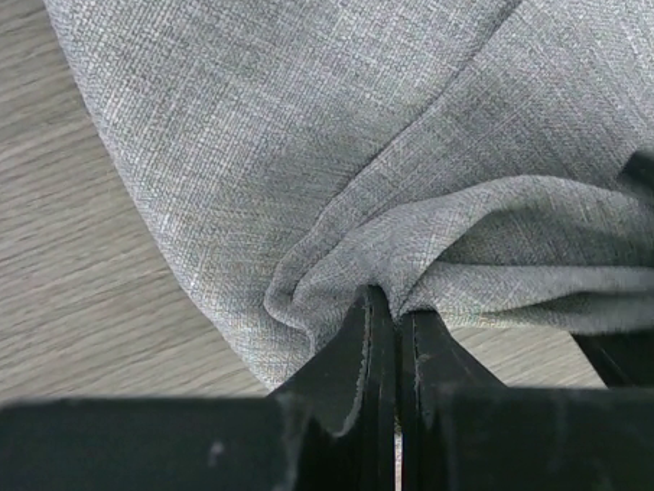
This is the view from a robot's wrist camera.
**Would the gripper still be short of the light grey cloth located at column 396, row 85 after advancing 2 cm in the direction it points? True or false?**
True.

